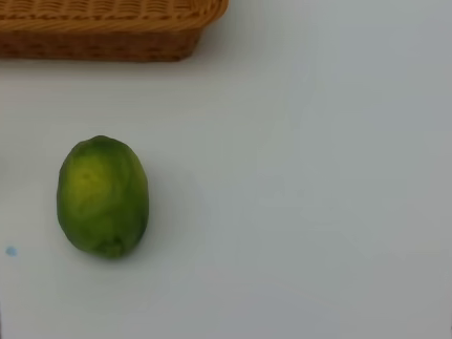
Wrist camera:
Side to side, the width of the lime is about 56 mm.
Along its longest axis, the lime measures 80 mm.
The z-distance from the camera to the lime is 385 mm.
